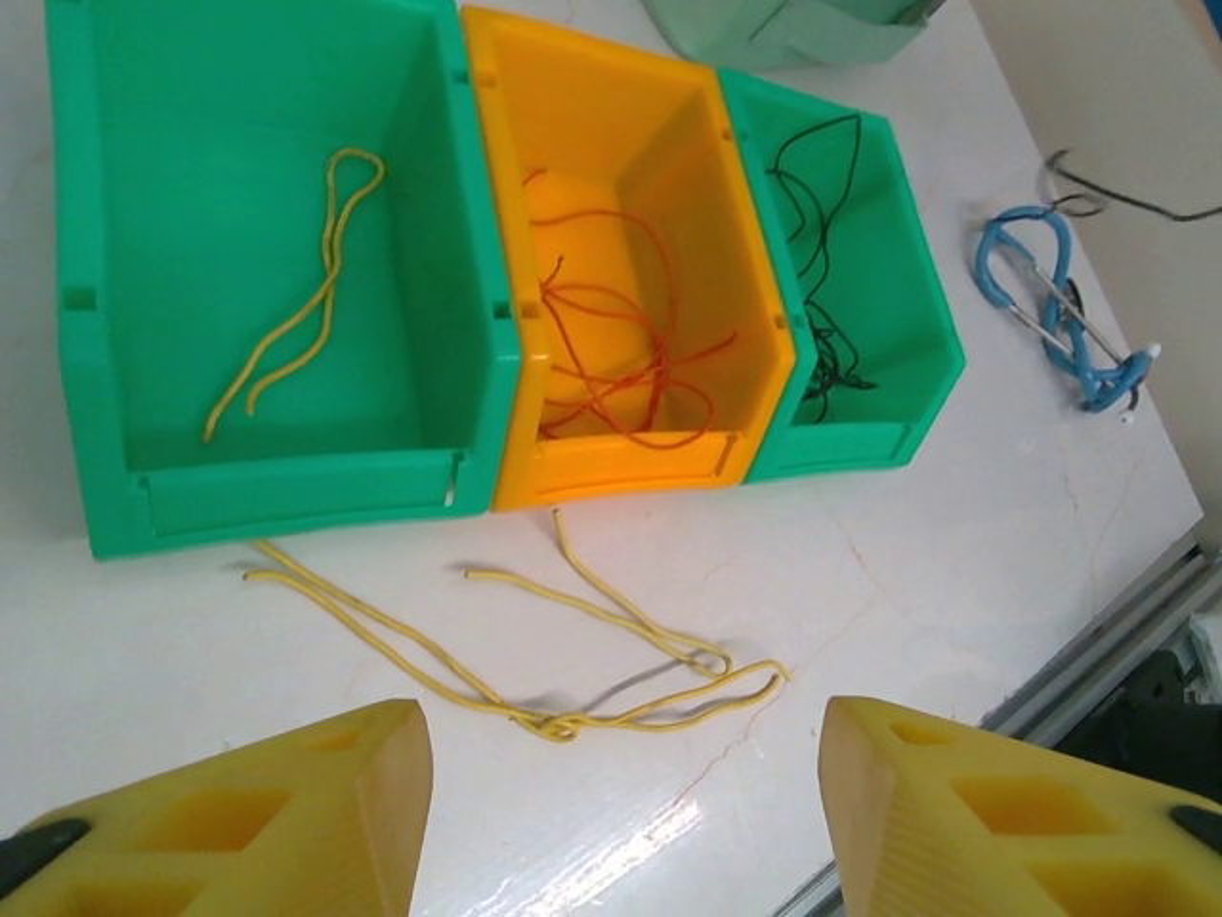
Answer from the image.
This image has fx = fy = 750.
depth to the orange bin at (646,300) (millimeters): 368
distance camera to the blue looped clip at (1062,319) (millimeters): 584
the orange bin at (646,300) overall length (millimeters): 181
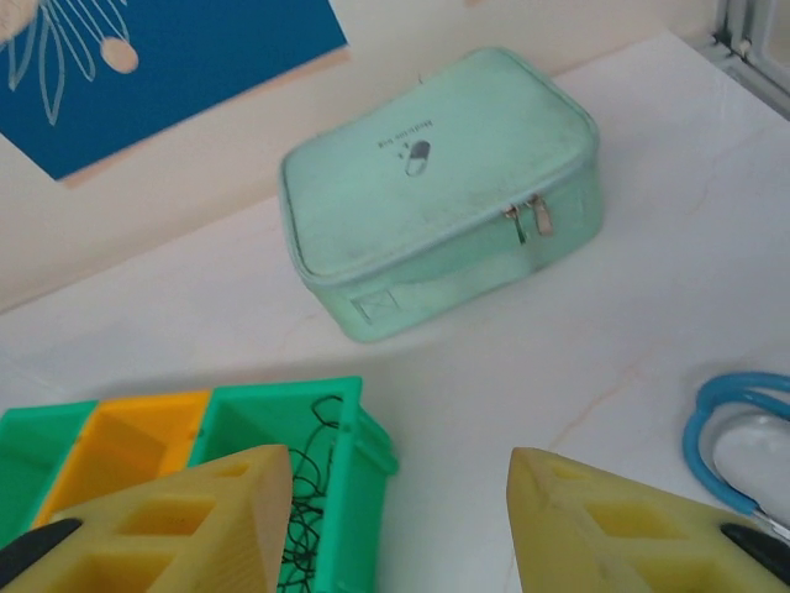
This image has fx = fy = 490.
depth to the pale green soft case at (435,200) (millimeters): 372
